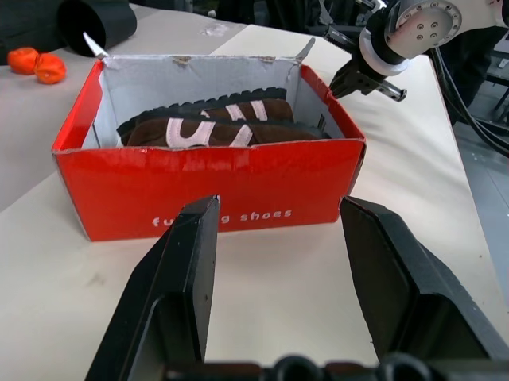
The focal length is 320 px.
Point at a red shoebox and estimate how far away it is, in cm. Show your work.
Pixel: (128, 190)
Endpoints: (52, 152), (358, 129)
Size in the image = √((358 - 52)² + (152 - 129)²) = 307 px
Actual size ≈ 19.4 cm
Distance = focal length × actual size / size in the image = 320 × 19.4 / 307 = 20.2 cm
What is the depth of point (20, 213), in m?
0.227
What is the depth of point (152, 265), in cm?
6.6
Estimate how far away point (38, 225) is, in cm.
22.1
